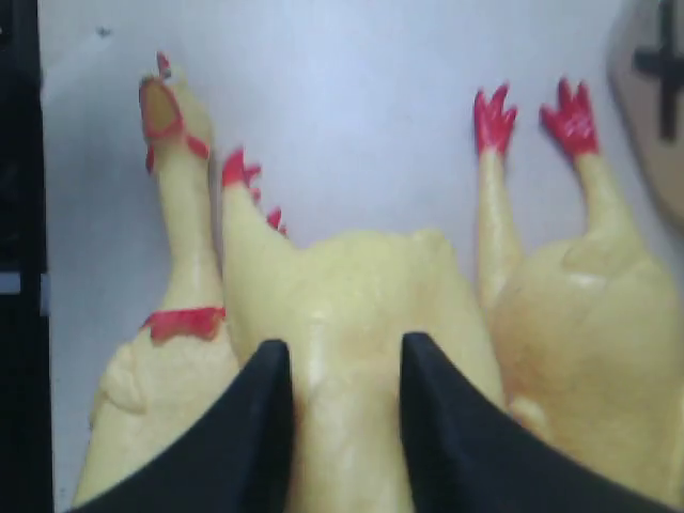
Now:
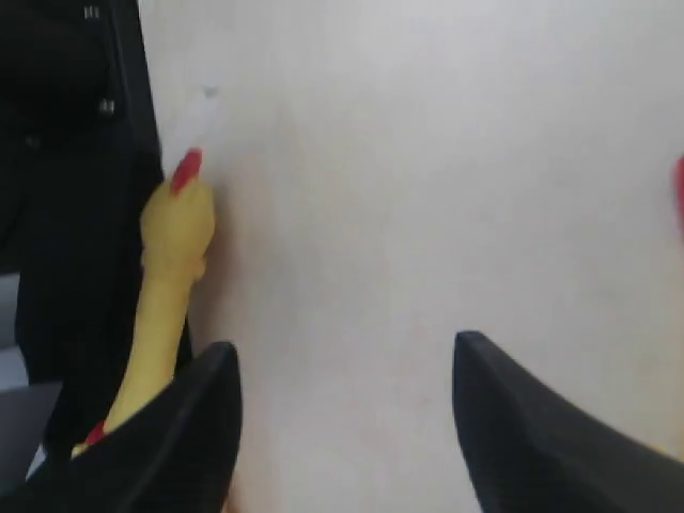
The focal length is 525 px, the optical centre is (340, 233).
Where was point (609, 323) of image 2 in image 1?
[413, 212]
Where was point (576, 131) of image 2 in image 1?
[387, 93]
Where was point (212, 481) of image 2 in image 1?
on the gripper
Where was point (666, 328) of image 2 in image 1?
[449, 212]
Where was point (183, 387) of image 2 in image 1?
on the gripper
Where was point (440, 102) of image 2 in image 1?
[292, 71]
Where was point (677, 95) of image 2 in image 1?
[447, 74]
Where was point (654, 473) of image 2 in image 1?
on the gripper
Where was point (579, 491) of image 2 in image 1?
on the gripper
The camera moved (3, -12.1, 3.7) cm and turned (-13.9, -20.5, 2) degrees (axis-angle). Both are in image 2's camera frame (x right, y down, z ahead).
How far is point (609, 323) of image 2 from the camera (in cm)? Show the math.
Match in image 1: (413, 212)
Lens distortion: small
With the camera's turn undone = (413, 212) rotated by (13.9, 20.5, -2) degrees = (630, 61)
Shift in y = 61 - 323 = -262 px
Pixels from centre = 61 - 233 = -172 px
Depth = (focal length × move down - pixels from centre × move ahead) / shift = (525 × (-12.1) - (-172) × 3.7) / (-262) = (-6352.5 - (-636.4)) / (-262) = -5716.1 / (-262) = 21.8 cm
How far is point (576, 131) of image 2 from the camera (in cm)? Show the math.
Match in image 1: (387, 93)
Lens distortion: small
With the camera's turn undone = (387, 93) rotated by (13.9, 20.5, -2) degrees = (601, -88)
Shift in y = -88 - 131 = -219 px
Pixels from centre = -88 - 233 = -321 px
Depth = (focal length × move down - pixels from centre × move ahead) / shift = (525 × (-12.1) - (-321) × 3.7) / (-219) = (-6352.5 - (-1187.7)) / (-219) = -5164.8 / (-219) = 23.6 cm
